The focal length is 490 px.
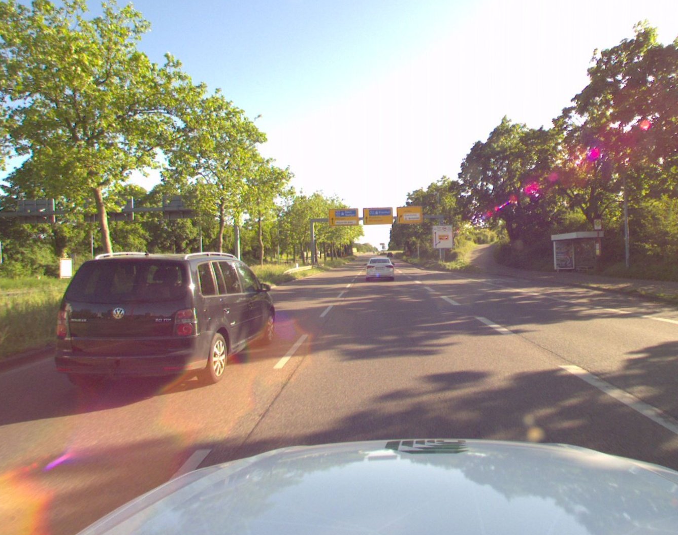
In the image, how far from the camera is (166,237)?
79706mm

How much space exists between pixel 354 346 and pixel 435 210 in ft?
200

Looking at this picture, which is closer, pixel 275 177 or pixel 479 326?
pixel 479 326

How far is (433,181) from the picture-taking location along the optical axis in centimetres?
7418

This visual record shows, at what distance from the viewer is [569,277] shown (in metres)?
24.1

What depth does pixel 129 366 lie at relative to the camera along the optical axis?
524 centimetres

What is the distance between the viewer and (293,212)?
66167mm

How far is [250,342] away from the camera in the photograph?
8.32 meters

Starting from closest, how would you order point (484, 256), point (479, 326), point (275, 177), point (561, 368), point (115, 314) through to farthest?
point (115, 314), point (561, 368), point (479, 326), point (275, 177), point (484, 256)

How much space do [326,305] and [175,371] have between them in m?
9.83

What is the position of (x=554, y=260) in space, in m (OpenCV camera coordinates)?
(15.25, -0.47, 32.72)

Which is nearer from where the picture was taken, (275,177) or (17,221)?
(275,177)

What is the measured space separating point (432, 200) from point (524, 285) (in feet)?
146

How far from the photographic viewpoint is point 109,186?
2154cm

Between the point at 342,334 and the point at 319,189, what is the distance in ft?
234

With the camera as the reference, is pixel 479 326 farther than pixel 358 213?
No

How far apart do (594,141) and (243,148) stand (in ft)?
69.6

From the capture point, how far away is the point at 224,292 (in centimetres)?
689

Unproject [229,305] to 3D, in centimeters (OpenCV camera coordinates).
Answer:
(-140, 50, 699)

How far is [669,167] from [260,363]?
2038 centimetres

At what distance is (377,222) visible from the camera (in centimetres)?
5738

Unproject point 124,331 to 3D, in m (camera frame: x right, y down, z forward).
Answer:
(-2.03, 0.61, 5.25)

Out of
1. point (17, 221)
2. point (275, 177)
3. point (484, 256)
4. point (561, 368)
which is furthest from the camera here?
point (17, 221)
